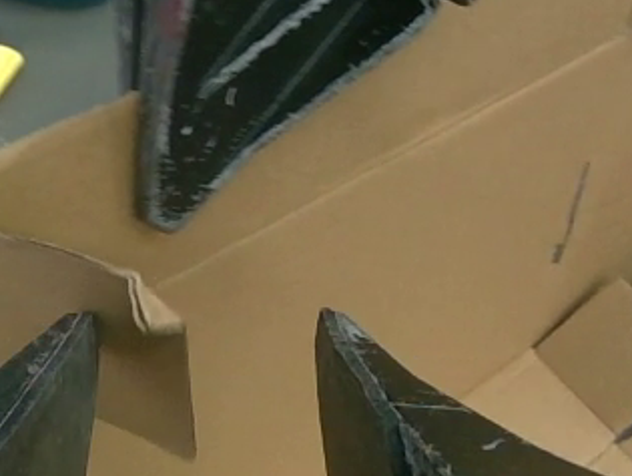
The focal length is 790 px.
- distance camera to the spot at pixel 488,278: 33.3 centimeters
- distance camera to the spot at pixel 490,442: 9.0 centimeters
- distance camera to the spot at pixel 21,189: 15.8 centimeters
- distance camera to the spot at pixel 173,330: 13.7 centimeters
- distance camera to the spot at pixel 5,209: 15.7 centimeters
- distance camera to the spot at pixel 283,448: 30.5 centimeters
